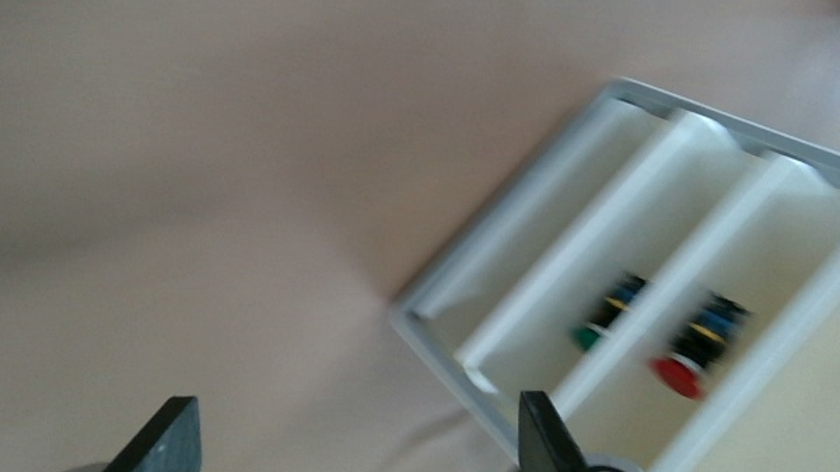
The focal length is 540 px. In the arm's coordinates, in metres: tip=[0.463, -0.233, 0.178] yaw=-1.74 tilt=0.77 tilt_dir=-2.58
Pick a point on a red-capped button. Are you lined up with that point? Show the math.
Red-capped button: pixel (678, 371)
Spot straight below the gripper: (186, 148)
Gap right in the image ≈ 0.266 m
Gap up in the image ≈ -0.197 m
Image right, in the arm's axes = (cos(yaw), sin(yaw)) = (cos(-1.74), sin(-1.74)) = (-0.168, -0.986)
Image up, in the arm's axes = (-sin(yaw), cos(yaw)) = (0.986, -0.168)
Move = gap right × image right + gap up × image up = 0.266 × (-0.168, -0.986) + (-0.197) × (0.986, -0.168) = (-0.239, -0.229) m
Goal = tip + move = (0.463, -0.233) + (-0.239, -0.229) = (0.224, -0.462) m
Length of the move = √((-0.239)² + (-0.229)²) = 0.331 m
Lined up (within 0.02 m)? 0.331 ≥ 0.02, so no
